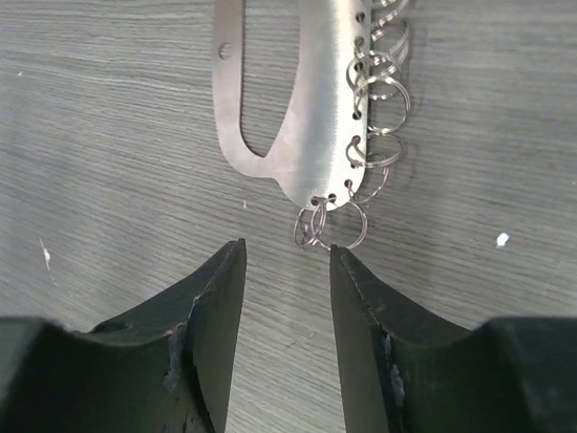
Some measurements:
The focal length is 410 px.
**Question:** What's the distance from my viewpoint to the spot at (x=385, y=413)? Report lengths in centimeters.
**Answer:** approx. 6.6 cm

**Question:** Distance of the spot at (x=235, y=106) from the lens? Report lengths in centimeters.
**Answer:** approx. 20.1 cm

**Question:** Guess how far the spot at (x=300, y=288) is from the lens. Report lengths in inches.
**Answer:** approx. 7.6 in

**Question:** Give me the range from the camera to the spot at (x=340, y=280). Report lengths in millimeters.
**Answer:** approx. 122 mm

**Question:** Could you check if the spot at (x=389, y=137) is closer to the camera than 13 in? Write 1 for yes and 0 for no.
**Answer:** 1

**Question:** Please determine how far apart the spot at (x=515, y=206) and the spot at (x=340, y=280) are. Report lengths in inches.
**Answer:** approx. 3.0 in

